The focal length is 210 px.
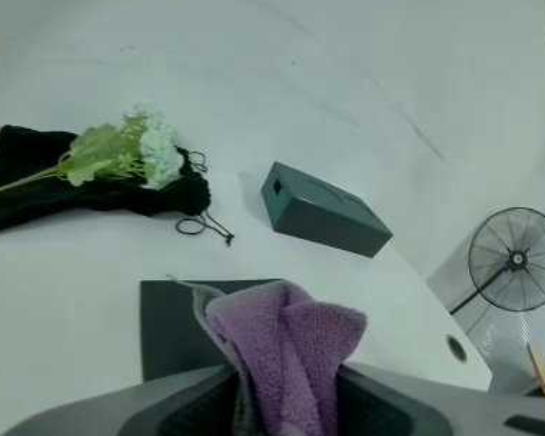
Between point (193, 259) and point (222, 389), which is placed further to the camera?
point (193, 259)

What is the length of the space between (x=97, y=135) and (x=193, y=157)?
204mm

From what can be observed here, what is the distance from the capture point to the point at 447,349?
0.273m

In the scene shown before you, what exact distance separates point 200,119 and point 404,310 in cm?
50.1

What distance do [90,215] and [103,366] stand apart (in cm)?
17.5

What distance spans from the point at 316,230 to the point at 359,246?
0.109 m

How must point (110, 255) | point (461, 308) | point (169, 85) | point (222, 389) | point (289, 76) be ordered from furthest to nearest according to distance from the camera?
point (461, 308) > point (289, 76) > point (169, 85) > point (110, 255) > point (222, 389)

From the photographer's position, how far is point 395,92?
47.2 cm

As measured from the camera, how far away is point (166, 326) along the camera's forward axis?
13.8 centimetres

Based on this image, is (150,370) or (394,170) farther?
(394,170)

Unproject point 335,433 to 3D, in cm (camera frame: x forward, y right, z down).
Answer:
(6.9, 3.0, 10.2)

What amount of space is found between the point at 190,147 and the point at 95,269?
307mm

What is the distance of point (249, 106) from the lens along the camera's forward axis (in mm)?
403

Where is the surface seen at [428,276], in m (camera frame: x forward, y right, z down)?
(1.609, 1.396, 0.474)

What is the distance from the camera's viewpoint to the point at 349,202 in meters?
0.439

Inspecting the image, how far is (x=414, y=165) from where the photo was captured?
0.657 meters

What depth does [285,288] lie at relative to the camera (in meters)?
0.117

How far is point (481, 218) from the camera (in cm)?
123.6

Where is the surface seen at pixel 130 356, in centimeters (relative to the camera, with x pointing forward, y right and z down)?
(11.6, -10.2, 9.3)

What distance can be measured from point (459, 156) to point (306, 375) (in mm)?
1029

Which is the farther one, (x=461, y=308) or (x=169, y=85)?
(x=461, y=308)

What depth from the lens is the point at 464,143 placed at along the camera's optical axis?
2.205 ft

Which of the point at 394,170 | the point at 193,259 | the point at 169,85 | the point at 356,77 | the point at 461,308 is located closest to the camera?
the point at 193,259
